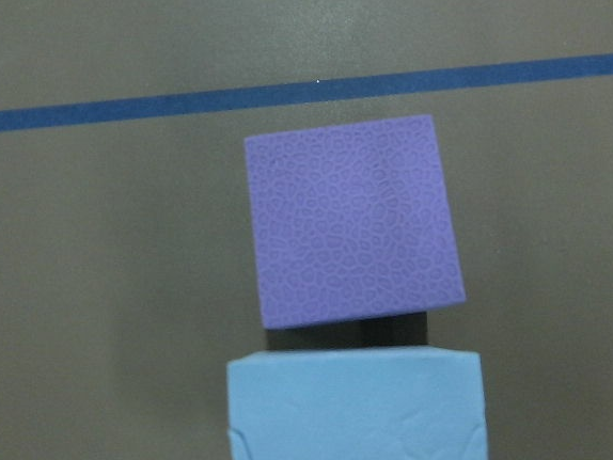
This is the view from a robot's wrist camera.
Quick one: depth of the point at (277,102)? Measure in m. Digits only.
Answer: 0.220
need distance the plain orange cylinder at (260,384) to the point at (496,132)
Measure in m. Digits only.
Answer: Not visible
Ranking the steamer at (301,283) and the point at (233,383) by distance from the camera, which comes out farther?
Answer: Not in frame
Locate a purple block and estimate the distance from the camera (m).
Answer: (347,222), 0.149 m
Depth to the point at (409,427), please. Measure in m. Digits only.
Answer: 0.124
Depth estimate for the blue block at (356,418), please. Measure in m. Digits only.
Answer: 0.125
